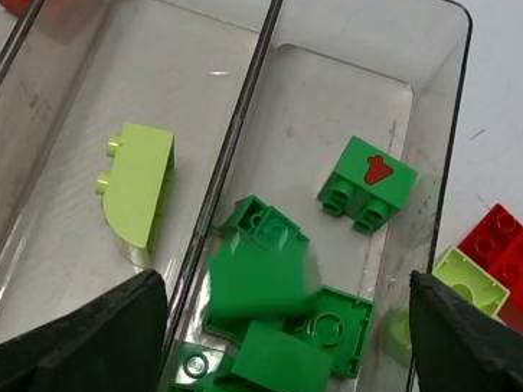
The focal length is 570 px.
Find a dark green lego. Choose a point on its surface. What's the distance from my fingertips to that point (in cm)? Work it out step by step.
Where the fingertips would meet: pixel (285, 285), depth ≈ 14.9 cm
Dark green lego: pixel (337, 327), depth ≈ 22.9 cm
Forward = object depth − fingertip depth = 22.9 − 14.9 = 8.0 cm
Right of the fingertips ≈ 1.8 cm
Down from the fingertips ≈ 2.6 cm
Total distance = √(forward² + right² + down²) = √(8.0² + 1.8² + 2.6²) = 8.6 cm
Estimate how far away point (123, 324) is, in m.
0.116
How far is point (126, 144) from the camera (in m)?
0.213
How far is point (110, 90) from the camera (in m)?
0.255
